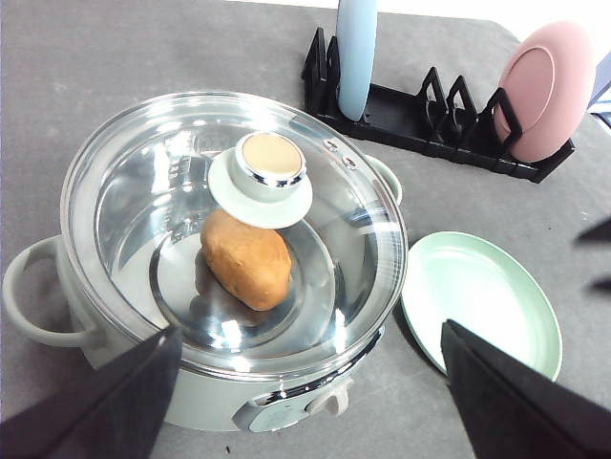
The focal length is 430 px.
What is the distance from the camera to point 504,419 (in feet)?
0.301

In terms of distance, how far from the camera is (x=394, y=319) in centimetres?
47.2

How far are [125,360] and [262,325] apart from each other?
0.928 ft

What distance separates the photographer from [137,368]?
0.098 meters

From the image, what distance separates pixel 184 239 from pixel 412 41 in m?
0.675

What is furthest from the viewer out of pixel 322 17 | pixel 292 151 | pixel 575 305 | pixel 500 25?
pixel 500 25

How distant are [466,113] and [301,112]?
0.426m

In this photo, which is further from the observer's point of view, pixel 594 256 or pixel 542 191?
pixel 542 191

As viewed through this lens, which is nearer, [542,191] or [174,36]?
[174,36]

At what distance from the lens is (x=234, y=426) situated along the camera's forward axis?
0.308m

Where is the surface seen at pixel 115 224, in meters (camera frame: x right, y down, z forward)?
(-0.151, -0.003, 0.326)

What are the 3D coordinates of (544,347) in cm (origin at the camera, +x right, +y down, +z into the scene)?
(26.3, 13.8, 50.5)

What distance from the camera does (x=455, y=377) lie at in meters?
0.115

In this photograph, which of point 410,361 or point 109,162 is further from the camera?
point 410,361

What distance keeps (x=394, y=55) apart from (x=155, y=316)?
659mm

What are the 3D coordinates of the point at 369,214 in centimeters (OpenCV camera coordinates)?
(4.5, -1.2, 37.3)

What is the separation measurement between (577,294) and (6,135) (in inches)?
27.97

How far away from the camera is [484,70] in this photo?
88.8 cm

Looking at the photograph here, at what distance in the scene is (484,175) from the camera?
0.682m

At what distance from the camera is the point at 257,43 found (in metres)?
0.689

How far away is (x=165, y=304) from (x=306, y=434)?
163 millimetres

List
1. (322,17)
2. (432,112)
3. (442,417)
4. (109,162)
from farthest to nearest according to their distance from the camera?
(322,17) → (432,112) → (442,417) → (109,162)

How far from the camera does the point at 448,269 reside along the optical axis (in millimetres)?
541
